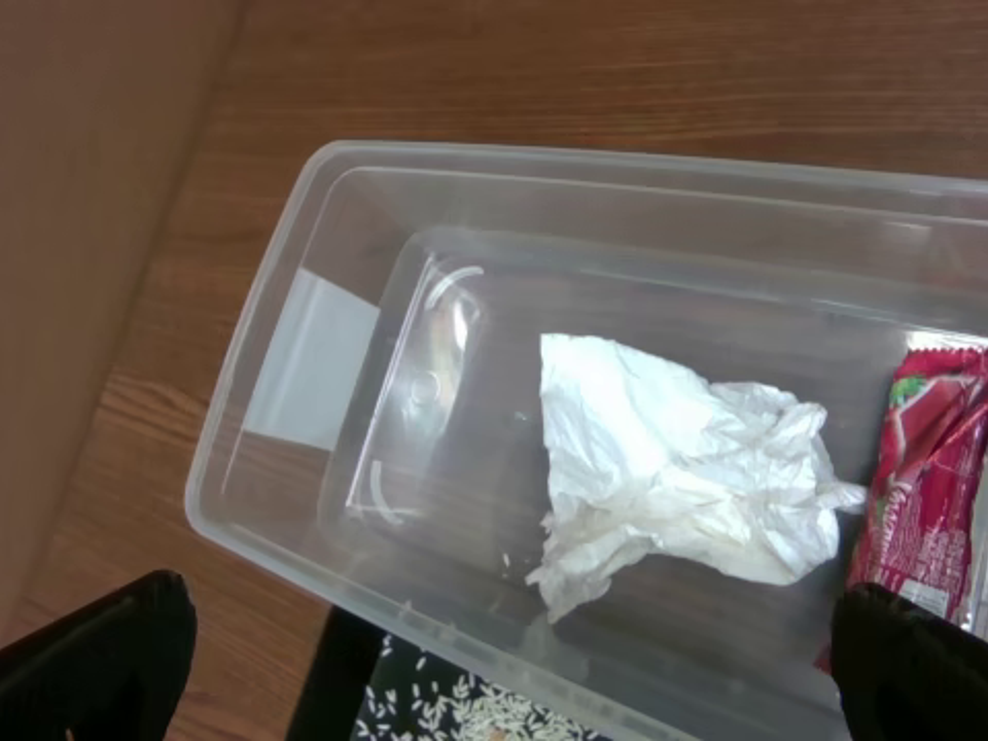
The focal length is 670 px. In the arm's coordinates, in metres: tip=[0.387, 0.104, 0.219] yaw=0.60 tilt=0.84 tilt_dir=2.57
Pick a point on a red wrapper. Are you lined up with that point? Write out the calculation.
Red wrapper: pixel (951, 387)
Where the gripper would land if it went straight down: (714, 591)
Gap right in the picture ~ 0.098 m
Gap up in the picture ~ 0.075 m
Picture right, in the arm's axes = (cos(yaw), sin(yaw)) = (cos(0.60), sin(0.60)) = (0.825, 0.565)
Picture up, in the arm's axes = (-sin(yaw), cos(yaw)) = (-0.565, 0.825)
Move = gap right * picture right + gap up * picture up = 0.098 * (0.825, 0.565) + 0.075 * (-0.565, 0.825) = (0.038, 0.117) m
Goal = tip + move = (0.387, 0.104) + (0.038, 0.117) = (0.425, 0.221) m
Distance to move = sqrt(0.038**2 + 0.117**2) = 0.123 m
Lined up (within 0.02 m)? 0.123 >= 0.02, so no
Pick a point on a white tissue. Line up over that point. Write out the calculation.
White tissue: pixel (690, 476)
Where the gripper would land if it went straight down: (714, 591)
Gap right in the picture ~ -0.001 m
Gap up in the picture ~ 0.044 m
Picture right, in the arm's axes = (cos(yaw), sin(yaw)) = (cos(0.60), sin(0.60)) = (0.825, 0.565)
Picture up, in the arm's axes = (-sin(yaw), cos(yaw)) = (-0.565, 0.825)
Move = gap right * picture right + gap up * picture up = -0.001 * (0.825, 0.565) + 0.044 * (-0.565, 0.825) = (-0.026, 0.036) m
Goal = tip + move = (0.387, 0.104) + (-0.026, 0.036) = (0.361, 0.140) m
Distance to move = sqrt((-0.026)**2 + 0.036**2) = 0.044 m
Lined up before the move (within 0.02 m)? 0.044 >= 0.02, so no
